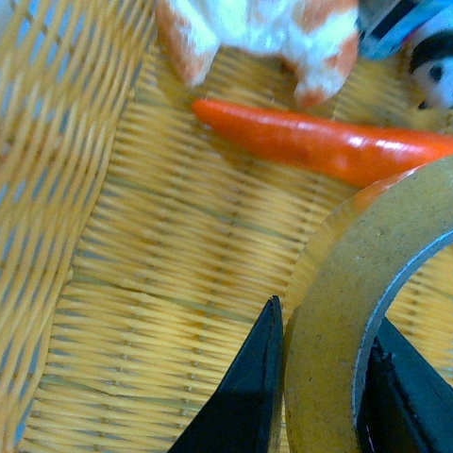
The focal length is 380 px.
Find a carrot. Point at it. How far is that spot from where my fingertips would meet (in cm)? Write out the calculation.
Where the fingertips would meet: at (314, 311), depth ≈ 10.2 cm
Carrot: at (320, 145), depth ≈ 17.7 cm
Forward = object depth - fingertip depth = 17.7 - 10.2 = 7.5 cm
Right of the fingertips ≈ 0.9 cm
Down from the fingertips ≈ -6.2 cm
Distance = √(forward² + right² + down²) = √(7.5² + 0.9² + (-6.2)²) = 9.8 cm
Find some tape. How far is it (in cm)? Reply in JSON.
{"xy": [358, 274], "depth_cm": 7.5}
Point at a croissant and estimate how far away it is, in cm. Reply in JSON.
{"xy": [255, 32], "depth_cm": 17.2}
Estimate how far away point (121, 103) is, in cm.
17.0
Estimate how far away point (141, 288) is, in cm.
16.8
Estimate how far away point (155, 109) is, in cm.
17.9
